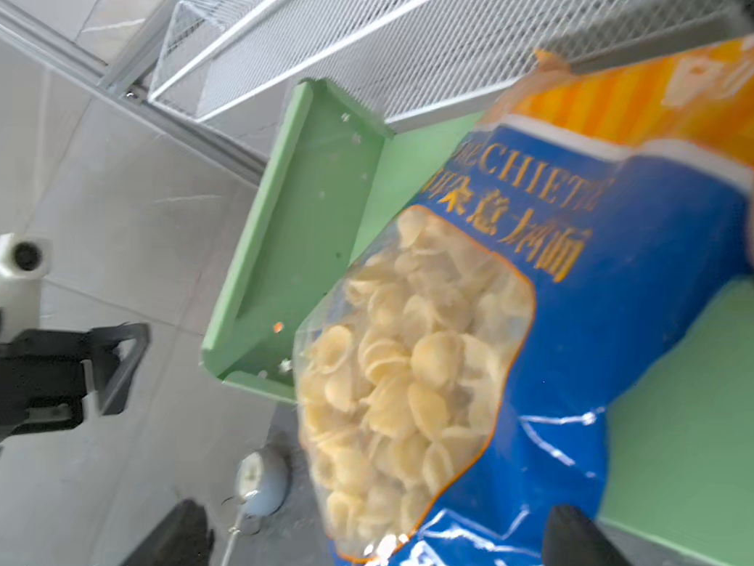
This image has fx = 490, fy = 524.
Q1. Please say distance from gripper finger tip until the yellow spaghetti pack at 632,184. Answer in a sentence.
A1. The yellow spaghetti pack at 632,184 sits 0.104 meters from the gripper's fingertips.

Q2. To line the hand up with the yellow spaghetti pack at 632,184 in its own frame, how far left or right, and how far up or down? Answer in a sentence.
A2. In the gripper's frame, pointing the fingers straight at the yellow spaghetti pack at 632,184 calls for a shift of 0.071 meters right and 0.041 meters up.

